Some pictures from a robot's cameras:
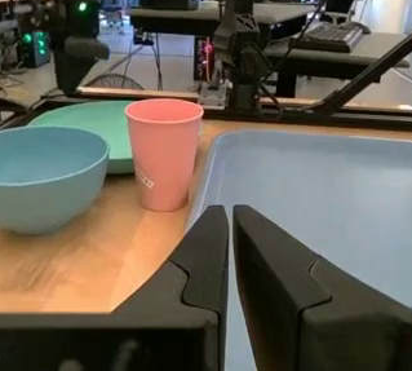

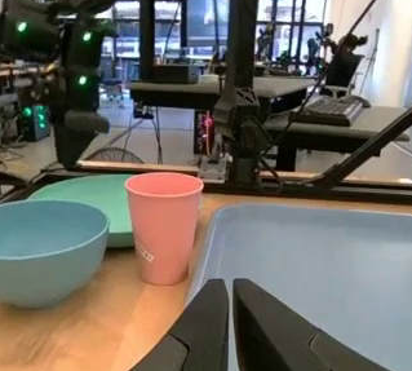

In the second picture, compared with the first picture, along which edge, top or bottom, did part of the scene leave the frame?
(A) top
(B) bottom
B
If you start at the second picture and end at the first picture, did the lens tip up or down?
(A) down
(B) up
A
